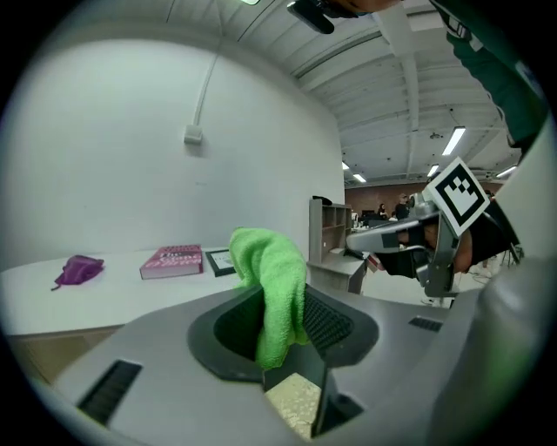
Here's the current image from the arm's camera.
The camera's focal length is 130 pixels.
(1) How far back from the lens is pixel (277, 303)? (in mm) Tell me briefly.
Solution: Roughly 93 millimeters from the viewpoint.
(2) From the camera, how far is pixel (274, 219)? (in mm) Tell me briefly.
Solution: Maybe 940 millimeters.
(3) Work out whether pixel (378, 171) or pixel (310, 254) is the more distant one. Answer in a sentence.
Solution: The more distant is pixel (378, 171).
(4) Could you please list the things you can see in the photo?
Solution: I can see a green cloth, gripper jaws, a purple item, a pink box or book, a white table, a shelf unit, a black-and-white square marker and ceiling lights.
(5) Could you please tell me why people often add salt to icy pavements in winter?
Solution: Salt lowers the freezing point of water, which helps the ice melt.
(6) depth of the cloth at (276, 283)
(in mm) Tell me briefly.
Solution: 99 millimeters from the camera.
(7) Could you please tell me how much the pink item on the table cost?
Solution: Sorry, I can't tell from a photo.
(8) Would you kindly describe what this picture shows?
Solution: This is a fisheye view from a gripper in a large white-walled room, with a fuzzy cloth between its jaws, a white table behind it and another gripper device off to the right.
